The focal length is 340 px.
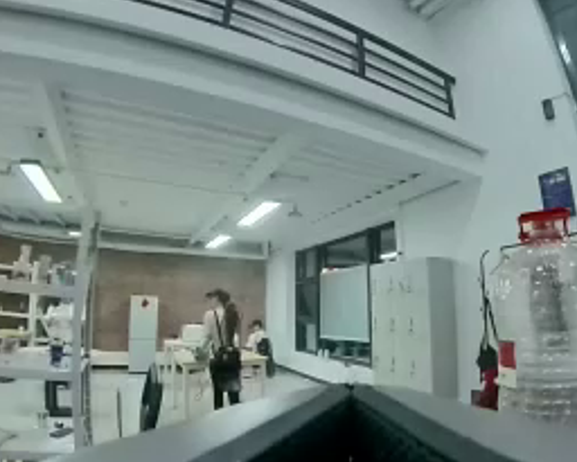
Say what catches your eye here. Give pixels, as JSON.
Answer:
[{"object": "water jug", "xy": [548, 323]}]

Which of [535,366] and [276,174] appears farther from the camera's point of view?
[276,174]

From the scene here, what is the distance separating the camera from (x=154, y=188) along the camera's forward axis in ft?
14.497

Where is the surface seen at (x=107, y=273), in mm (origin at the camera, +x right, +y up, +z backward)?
(-3444, -817, -6227)

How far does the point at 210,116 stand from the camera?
2.271 metres

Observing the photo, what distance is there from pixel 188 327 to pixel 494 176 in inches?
195.09

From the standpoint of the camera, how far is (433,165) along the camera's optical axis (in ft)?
9.651

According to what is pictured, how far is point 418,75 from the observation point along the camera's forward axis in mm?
3255

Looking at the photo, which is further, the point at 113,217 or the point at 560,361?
the point at 113,217

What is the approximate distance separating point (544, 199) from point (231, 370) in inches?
140.49

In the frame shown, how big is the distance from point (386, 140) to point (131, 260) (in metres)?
5.570

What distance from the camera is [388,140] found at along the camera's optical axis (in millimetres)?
2625

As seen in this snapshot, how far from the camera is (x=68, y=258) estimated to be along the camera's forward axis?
6.072 m

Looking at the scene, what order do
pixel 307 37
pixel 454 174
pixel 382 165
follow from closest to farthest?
pixel 307 37 < pixel 454 174 < pixel 382 165

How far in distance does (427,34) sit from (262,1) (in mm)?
2368

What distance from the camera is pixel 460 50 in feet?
11.313

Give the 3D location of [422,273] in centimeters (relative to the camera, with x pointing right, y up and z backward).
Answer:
(137.1, -45.5, -331.4)

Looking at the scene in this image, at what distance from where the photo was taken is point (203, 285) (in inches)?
257.02
